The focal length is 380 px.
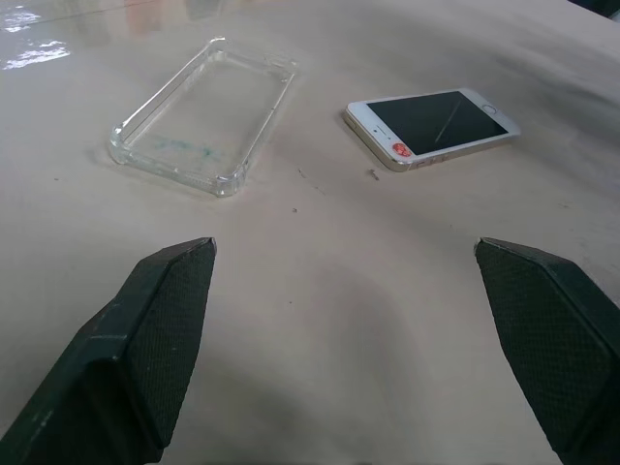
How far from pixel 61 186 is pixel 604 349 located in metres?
0.167

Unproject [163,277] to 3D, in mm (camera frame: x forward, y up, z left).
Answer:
(71, -8, 27)

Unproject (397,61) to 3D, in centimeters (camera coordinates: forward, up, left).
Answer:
(28.1, 12.8, -6.5)

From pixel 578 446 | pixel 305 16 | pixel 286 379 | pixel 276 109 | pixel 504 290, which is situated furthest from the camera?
pixel 305 16

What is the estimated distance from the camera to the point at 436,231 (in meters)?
0.175

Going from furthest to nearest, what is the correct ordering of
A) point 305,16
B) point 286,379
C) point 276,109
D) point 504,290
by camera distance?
point 305,16 > point 276,109 > point 286,379 > point 504,290

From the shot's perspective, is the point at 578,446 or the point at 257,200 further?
the point at 257,200

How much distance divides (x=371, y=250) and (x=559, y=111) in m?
0.232

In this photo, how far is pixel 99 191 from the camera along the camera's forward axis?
0.146 m

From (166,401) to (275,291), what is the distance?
0.064 m

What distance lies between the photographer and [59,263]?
12.0cm

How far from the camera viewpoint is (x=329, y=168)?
0.190 metres

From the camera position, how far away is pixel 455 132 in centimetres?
23.0

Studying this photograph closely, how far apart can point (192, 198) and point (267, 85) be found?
0.343 feet

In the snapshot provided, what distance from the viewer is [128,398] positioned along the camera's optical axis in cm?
6.0

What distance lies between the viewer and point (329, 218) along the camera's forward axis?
165mm

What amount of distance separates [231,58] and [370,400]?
21.2 cm

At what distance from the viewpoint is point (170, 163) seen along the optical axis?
16.4 cm

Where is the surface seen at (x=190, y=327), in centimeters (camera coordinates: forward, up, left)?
(8.1, -2.0, 2.6)

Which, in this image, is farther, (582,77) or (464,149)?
(582,77)

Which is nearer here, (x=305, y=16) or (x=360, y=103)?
(x=360, y=103)

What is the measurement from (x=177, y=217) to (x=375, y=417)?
3.88 inches

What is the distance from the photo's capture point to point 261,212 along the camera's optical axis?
0.158m
